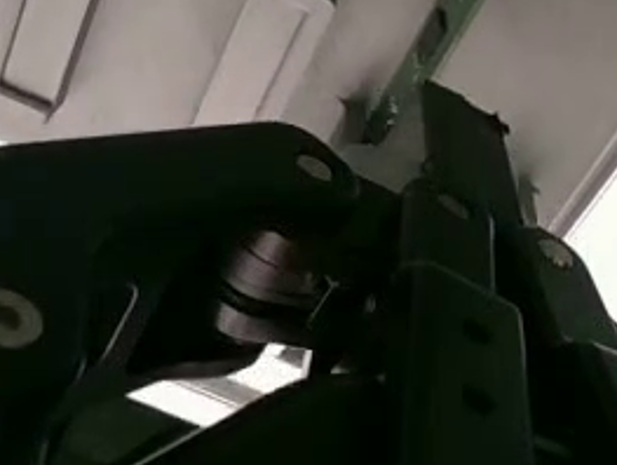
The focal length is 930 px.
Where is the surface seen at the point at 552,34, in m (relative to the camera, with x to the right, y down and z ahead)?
(0.054, -0.044, 0.202)

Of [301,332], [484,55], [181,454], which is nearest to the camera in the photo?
[181,454]

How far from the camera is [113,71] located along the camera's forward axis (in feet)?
0.716

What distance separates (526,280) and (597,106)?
0.332 feet

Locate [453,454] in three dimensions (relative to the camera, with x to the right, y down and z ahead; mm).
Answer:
(12, 18, 77)

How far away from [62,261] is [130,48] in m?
0.138

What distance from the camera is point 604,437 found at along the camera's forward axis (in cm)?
9.1

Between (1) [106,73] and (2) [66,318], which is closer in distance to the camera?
(2) [66,318]

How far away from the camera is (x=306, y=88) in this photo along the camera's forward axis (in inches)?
8.48

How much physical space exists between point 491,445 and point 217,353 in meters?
0.041

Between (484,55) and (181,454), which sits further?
(484,55)

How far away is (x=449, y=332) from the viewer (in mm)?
93

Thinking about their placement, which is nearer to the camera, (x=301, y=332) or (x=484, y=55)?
(x=301, y=332)

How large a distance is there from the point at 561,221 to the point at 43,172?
170mm

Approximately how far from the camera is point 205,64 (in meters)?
0.215

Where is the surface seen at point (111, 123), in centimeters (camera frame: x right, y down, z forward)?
(-4.7, -2.6, 22.6)

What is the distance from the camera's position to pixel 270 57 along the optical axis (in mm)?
202

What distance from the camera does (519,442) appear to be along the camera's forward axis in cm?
8.3

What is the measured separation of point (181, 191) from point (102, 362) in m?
0.020

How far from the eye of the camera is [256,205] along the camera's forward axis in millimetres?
110

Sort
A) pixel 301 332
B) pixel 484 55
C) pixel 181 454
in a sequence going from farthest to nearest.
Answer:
pixel 484 55 > pixel 301 332 > pixel 181 454

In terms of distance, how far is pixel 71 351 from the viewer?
0.077m
